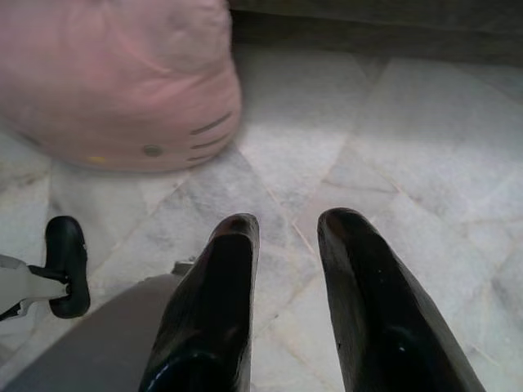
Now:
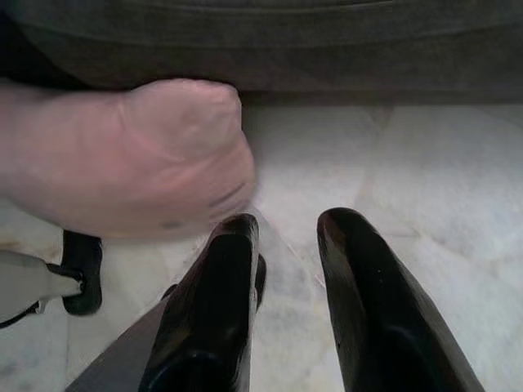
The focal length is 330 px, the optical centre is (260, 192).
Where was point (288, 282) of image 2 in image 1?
[265, 226]
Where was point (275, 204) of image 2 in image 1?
[259, 149]
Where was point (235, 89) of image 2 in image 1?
[227, 0]
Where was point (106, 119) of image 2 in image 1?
[90, 16]
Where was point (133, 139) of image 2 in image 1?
[117, 40]
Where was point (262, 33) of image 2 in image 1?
out of view
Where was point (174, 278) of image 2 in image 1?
[152, 214]
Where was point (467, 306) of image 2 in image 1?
[435, 264]
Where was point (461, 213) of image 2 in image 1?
[440, 174]
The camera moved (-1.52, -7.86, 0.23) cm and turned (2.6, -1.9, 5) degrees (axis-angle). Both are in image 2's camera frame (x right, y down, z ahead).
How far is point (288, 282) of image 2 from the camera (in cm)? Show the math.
Same point in image 1: (265, 226)
Lens distortion: small
With the camera's turn undone = (265, 226) rotated by (-2.6, 1.9, -5) degrees = (280, 240)
Parallax in y = 240 - 282 = -42 px
Pixels from centre = 240 - 192 = 48 px
Depth = (focal length * move down - pixels from centre * move ahead) / parallax = (330 * (-7.86) - 48 * 0.23) / (-42) = (-2593.8 - 11.04) / (-42) = -2604.84 / (-42) = 62.0 cm
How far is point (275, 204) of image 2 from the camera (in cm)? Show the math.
Same point in image 1: (259, 149)
Lens distortion: small
With the camera's turn undone = (259, 149) rotated by (-2.6, 1.9, -5) degrees = (267, 164)
Parallax in y = 164 - 204 = -40 px
Pixels from centre = 164 - 192 = -28 px
Depth = (focal length * move down - pixels from centre * move ahead) / parallax = (330 * (-7.86) - (-28) * 0.23) / (-40) = (-2593.8 - (-6.44)) / (-40) = -2587.36 / (-40) = 64.7 cm
